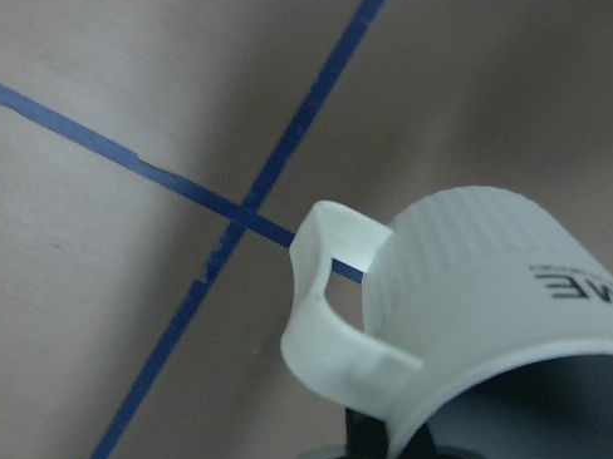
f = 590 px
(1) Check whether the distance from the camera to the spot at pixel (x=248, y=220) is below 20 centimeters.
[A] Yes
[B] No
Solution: [B]
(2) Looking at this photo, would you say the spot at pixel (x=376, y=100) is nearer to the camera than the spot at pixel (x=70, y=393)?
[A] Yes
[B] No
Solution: [A]
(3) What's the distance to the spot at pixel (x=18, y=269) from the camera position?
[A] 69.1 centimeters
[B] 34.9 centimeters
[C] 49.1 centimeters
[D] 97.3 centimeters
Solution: [B]
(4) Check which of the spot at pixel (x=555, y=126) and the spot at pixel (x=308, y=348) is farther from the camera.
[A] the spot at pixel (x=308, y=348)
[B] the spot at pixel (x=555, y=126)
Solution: [B]
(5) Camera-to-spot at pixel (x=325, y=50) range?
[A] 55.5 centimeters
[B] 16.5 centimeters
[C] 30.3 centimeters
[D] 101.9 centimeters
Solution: [C]
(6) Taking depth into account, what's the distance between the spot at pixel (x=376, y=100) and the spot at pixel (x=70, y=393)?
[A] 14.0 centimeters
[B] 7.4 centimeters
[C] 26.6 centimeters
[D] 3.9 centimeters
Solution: [C]
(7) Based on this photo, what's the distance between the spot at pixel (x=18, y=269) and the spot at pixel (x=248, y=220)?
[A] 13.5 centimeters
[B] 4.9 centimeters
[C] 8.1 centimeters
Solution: [A]
